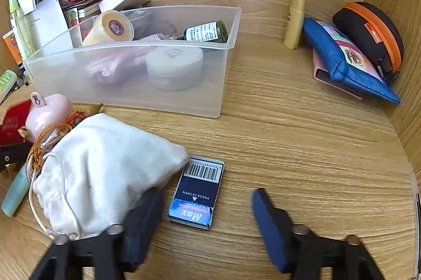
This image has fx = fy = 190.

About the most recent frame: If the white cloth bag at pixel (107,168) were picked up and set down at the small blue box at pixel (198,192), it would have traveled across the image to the right.
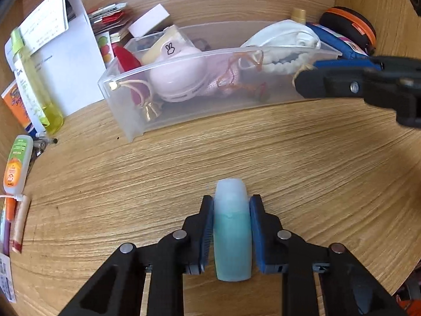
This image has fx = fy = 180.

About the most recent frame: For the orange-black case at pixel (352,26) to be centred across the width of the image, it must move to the left.
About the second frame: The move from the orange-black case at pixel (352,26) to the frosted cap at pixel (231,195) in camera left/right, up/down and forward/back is 24.9 centimeters left, 29.6 centimeters down and 11.9 centimeters back.
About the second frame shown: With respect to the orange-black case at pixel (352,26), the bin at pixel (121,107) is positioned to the left in the frame.
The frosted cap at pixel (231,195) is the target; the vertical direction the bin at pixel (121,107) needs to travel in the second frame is down.
